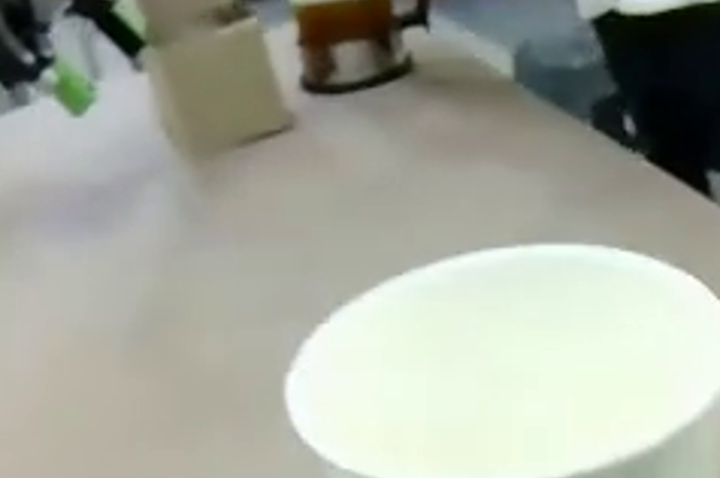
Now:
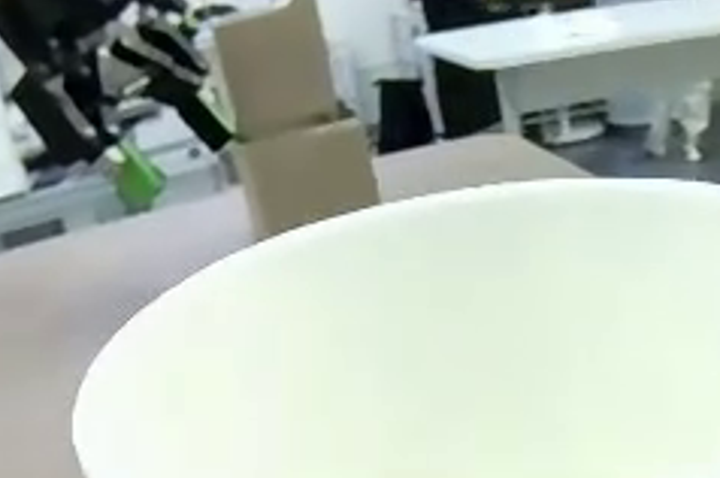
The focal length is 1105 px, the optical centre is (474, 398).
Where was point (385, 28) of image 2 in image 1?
out of view
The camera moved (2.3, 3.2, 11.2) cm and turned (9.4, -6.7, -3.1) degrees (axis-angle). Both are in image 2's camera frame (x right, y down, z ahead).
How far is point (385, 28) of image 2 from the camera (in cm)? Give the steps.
In image 1: out of view, so can't triangulate
Depth ~ 629.9 cm
